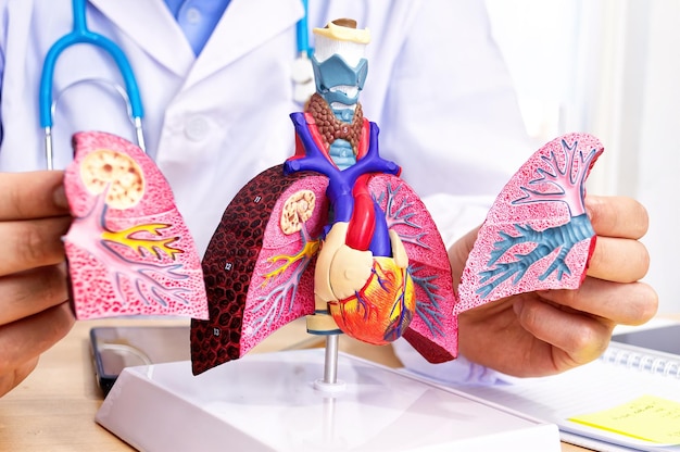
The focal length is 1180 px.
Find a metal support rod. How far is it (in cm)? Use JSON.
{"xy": [331, 360], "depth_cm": 125.5}
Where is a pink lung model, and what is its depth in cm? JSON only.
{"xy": [127, 236], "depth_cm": 104.8}
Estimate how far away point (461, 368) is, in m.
1.47
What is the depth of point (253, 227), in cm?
114.8
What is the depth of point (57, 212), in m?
1.08
